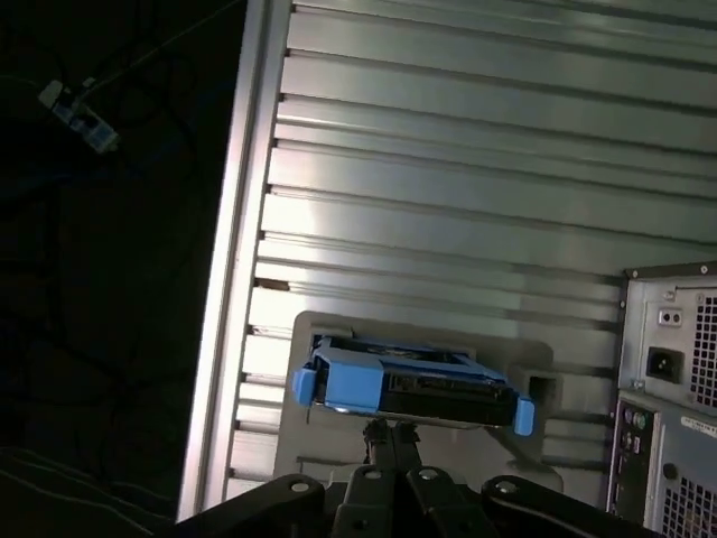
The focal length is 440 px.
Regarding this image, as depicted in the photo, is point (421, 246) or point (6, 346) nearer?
point (421, 246)

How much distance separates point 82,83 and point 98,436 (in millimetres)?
943

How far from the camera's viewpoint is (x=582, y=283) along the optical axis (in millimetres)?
377

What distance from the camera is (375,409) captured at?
0.210 m

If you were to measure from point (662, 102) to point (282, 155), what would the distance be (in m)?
0.335

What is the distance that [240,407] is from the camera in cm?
36.6

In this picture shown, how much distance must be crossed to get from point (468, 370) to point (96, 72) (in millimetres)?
1337

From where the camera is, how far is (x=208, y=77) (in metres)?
1.191

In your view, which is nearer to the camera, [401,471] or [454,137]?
[401,471]

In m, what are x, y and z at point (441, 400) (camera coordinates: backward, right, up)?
(-0.217, 0.041, -0.062)

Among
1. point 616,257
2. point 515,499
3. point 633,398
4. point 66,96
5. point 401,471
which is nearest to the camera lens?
point 515,499

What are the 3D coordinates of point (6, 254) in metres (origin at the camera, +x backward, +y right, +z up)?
(-1.147, -0.922, 0.051)

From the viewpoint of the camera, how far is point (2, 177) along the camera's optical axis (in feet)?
3.768

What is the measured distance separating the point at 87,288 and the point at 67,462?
0.467 meters

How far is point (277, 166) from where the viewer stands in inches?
14.68

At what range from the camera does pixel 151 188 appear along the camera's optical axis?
3.856 feet

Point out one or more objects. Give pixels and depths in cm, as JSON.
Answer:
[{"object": "disk", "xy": [410, 386], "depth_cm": 21.7}, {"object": "pale grey holder", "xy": [320, 330], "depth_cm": 33.3}]

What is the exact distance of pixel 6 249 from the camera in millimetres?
1147
